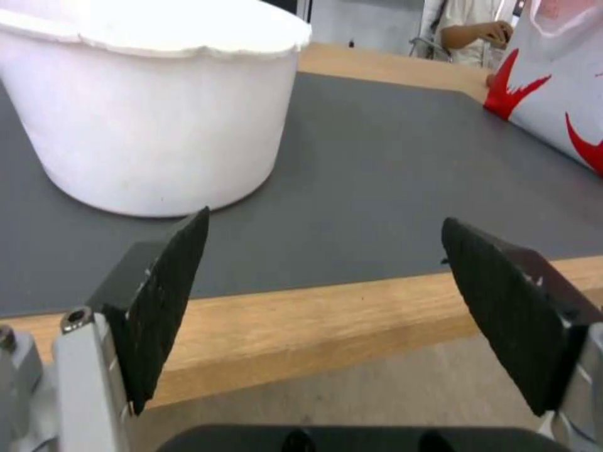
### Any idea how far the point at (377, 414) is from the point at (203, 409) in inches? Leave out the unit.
20.8

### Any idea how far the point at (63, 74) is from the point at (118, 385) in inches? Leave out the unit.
5.7

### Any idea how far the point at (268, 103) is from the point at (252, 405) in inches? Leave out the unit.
33.6

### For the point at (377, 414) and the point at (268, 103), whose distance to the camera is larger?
point at (377, 414)

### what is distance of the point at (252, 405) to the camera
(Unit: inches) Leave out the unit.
36.0

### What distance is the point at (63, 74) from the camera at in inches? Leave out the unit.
6.2

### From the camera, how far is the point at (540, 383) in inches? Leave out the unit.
3.1

